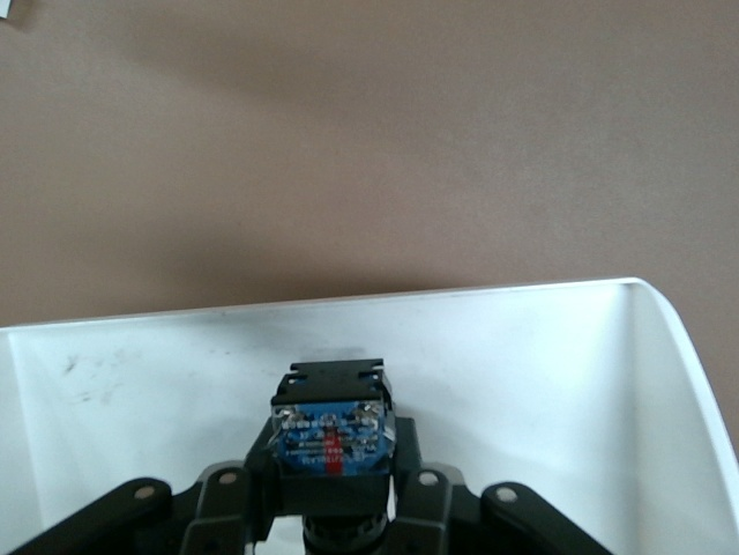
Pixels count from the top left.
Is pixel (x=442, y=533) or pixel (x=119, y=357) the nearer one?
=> Pixel (x=442, y=533) is nearer.
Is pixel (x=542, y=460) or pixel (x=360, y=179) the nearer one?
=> Pixel (x=542, y=460) is nearer.
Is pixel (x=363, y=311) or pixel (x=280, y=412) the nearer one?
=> Pixel (x=280, y=412) is nearer.
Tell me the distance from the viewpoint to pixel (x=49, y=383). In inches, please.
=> The camera is 9.9 inches from pixel (x=49, y=383).
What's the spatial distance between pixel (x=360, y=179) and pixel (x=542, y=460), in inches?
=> Around 8.0 inches, point to point.
